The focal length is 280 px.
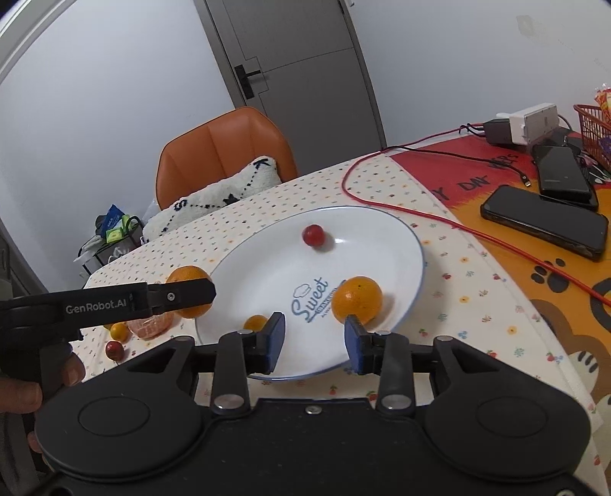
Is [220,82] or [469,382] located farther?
[220,82]

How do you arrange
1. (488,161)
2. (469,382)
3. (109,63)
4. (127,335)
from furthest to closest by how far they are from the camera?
(109,63) → (488,161) → (127,335) → (469,382)

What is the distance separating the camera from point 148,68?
4.369 ft

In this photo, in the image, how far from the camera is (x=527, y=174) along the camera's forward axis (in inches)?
12.57

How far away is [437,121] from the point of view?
3.544 feet

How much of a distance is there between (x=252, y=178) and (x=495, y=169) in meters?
0.679

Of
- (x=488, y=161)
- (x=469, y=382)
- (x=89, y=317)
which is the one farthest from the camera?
(x=488, y=161)

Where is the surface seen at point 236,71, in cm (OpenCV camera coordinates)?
(-48.1, -112.3, 146.5)

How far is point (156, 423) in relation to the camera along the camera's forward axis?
0.142ft

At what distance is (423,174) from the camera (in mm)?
401

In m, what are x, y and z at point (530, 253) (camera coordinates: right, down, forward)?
(0.209, 0.001, 0.217)

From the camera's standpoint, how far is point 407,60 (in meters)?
1.058

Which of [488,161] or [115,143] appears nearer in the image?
[488,161]

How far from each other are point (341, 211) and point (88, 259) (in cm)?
226.5

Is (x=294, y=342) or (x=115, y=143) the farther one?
(x=115, y=143)

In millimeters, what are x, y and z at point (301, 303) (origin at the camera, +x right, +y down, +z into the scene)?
(-12, 48, 259)

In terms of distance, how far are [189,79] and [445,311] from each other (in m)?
1.911

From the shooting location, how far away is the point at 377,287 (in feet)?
0.667

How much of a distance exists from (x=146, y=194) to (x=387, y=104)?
69.48 inches

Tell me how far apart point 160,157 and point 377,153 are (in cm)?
75.3

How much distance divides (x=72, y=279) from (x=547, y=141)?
10.736 ft

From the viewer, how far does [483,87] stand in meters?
0.686

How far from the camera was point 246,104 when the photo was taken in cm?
160.3
